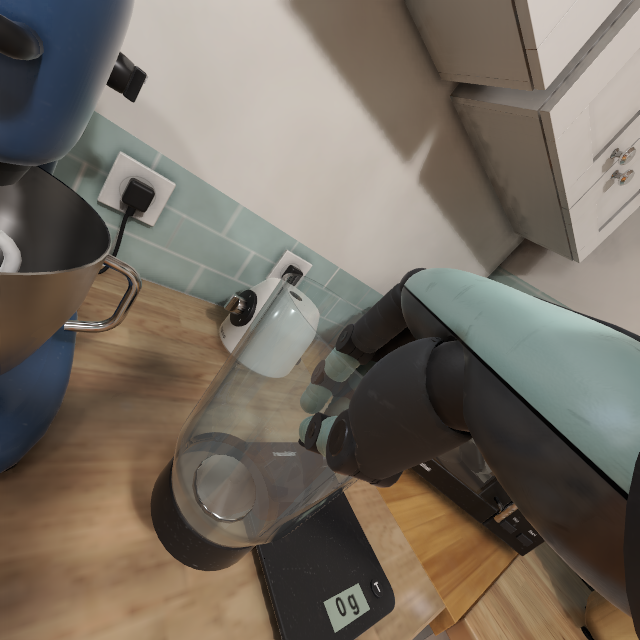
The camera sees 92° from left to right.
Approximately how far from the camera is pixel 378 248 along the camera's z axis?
81.5 cm

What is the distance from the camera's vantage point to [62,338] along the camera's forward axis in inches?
13.17

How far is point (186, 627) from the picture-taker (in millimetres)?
242

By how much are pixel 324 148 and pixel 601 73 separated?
456 mm

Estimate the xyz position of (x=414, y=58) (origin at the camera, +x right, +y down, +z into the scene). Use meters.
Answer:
(0.172, -0.477, 0.564)

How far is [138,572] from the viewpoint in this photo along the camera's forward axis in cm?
24.9

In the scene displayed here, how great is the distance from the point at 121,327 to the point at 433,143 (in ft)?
2.366

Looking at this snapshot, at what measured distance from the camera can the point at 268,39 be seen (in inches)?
17.98

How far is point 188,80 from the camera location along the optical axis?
0.445m

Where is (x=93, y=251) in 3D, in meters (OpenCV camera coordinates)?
(-0.189, -0.057, 0.259)

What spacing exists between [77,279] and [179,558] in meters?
0.208

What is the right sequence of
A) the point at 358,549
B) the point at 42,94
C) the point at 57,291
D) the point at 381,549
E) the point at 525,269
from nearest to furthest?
the point at 42,94 → the point at 57,291 → the point at 358,549 → the point at 381,549 → the point at 525,269

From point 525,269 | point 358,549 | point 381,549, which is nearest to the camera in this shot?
point 358,549

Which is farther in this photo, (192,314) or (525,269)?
(525,269)

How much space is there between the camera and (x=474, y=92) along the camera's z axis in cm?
60.0

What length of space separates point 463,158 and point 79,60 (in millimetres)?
820

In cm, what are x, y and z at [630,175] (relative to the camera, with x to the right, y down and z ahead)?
(66.9, -31.1, 66.6)

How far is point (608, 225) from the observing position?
0.839 m

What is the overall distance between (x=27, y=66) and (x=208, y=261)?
20.07 inches

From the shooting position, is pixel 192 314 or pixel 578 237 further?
pixel 578 237

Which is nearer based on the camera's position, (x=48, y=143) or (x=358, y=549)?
(x=48, y=143)

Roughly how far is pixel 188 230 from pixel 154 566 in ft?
1.631

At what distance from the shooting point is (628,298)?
2.877 ft
